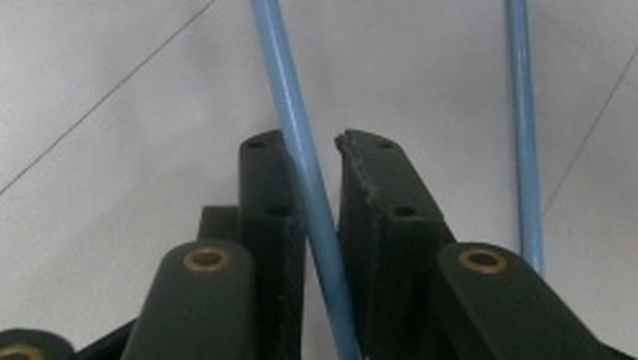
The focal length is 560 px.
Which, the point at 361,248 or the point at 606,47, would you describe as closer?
the point at 361,248

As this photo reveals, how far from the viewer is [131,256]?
0.105m

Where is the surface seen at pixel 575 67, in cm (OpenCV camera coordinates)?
(6.9, -3.0, 15.8)

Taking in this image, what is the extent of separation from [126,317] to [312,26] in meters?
0.081

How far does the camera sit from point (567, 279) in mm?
131

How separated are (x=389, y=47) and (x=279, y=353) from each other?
8.6 cm

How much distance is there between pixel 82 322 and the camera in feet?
0.319

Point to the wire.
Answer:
(274, 37)

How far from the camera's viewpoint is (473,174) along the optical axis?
135 millimetres

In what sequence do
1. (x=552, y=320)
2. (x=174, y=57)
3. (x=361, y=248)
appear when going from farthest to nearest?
1. (x=174, y=57)
2. (x=361, y=248)
3. (x=552, y=320)

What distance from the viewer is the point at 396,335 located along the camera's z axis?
87 mm

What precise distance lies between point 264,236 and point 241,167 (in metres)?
0.020

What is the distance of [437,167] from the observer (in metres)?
0.133

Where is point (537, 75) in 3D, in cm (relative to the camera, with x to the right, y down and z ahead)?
(5.7, -2.7, 15.3)

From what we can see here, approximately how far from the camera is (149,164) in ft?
0.370

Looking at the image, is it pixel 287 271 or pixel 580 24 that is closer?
pixel 287 271

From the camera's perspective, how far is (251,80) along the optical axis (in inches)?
5.02

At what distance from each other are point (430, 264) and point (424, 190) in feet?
0.043
